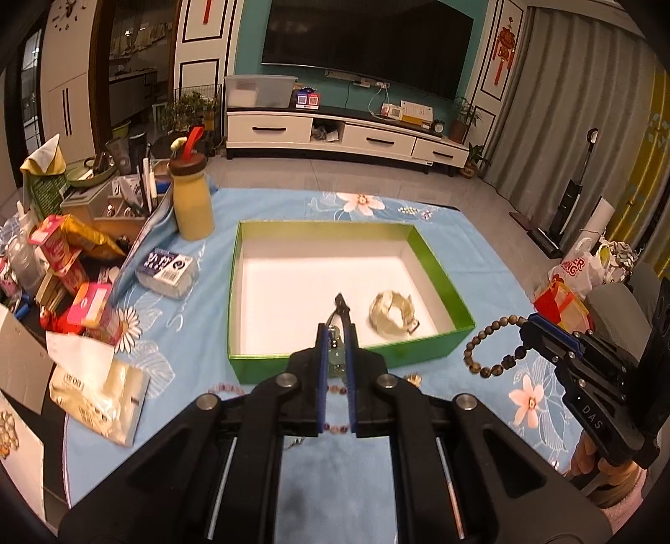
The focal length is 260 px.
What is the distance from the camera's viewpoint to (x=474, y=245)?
543 mm

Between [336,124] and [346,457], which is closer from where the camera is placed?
[346,457]

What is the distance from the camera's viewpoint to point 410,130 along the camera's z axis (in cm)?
175.8

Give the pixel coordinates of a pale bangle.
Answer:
(392, 312)

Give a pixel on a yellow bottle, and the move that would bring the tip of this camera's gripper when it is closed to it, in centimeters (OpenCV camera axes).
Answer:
(193, 205), offset (-22.7, -13.0, 23.2)

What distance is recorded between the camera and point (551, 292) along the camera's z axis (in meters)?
0.595

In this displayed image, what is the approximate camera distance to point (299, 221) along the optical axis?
358 millimetres

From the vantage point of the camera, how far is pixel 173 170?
31.2 cm

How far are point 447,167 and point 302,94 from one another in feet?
4.821

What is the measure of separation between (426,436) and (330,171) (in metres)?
1.850

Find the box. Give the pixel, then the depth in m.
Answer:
[260, 368], 0.221 m

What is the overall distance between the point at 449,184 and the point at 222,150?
1933 mm

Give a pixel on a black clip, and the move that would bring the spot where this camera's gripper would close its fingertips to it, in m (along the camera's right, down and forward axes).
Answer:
(341, 306), offset (0.010, 0.019, 0.204)

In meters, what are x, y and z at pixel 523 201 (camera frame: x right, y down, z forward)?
(1.842, -0.617, 1.960)

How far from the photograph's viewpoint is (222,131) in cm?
161.1

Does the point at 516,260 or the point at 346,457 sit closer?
the point at 346,457

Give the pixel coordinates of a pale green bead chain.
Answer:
(335, 360)

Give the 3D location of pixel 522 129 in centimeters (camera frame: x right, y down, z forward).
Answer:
(185.8, -134.5, 176.5)

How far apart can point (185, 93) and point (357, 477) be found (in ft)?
7.489

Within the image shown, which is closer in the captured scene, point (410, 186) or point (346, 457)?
point (346, 457)

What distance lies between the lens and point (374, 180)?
1.777 m

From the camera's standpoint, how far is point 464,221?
621 mm
